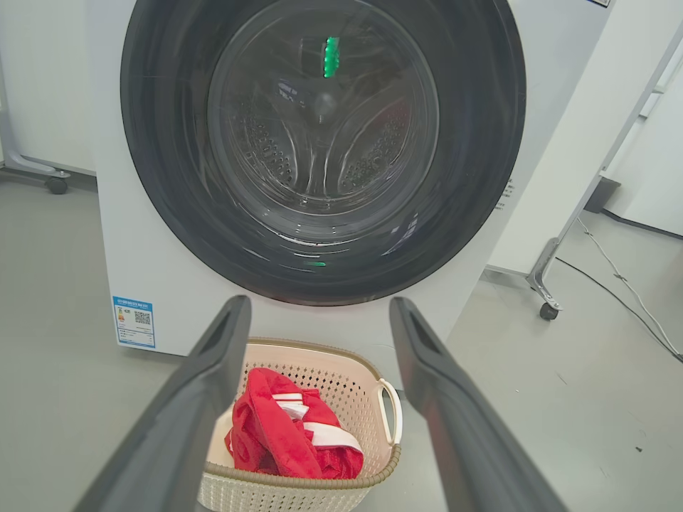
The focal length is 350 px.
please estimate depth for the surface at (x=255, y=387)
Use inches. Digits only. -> 18.0
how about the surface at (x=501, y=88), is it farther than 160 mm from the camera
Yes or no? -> Yes.
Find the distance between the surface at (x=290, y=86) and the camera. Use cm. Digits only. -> 45.9
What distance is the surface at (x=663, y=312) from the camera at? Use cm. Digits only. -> 153.3
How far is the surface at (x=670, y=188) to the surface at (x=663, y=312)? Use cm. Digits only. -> 209.9
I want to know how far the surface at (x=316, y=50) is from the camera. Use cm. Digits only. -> 43.5
